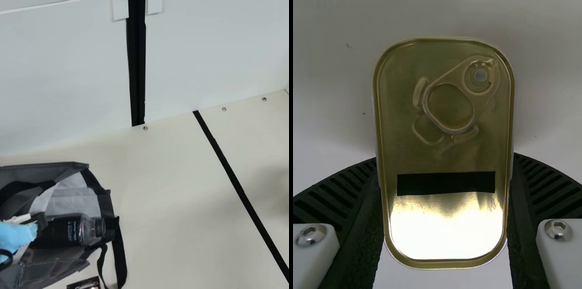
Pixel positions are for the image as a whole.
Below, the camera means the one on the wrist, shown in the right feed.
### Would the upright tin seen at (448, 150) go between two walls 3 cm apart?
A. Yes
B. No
B.

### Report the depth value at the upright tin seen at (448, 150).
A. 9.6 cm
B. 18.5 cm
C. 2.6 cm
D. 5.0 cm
A.

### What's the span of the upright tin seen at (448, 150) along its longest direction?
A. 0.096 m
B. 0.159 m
A.

